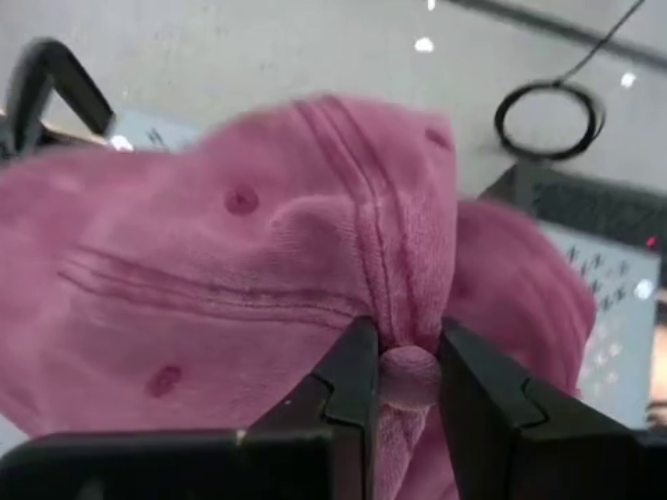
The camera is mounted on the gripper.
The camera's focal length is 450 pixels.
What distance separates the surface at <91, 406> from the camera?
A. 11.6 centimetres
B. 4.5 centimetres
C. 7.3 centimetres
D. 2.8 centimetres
A

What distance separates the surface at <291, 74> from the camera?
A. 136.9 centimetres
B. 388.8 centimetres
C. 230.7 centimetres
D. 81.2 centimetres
A

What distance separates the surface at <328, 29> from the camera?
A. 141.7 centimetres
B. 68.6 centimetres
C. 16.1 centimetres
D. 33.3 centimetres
A

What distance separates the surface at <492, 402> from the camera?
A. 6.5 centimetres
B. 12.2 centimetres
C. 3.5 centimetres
A

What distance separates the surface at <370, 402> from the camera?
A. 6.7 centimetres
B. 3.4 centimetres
A

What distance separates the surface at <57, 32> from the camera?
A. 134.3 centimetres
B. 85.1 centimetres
A

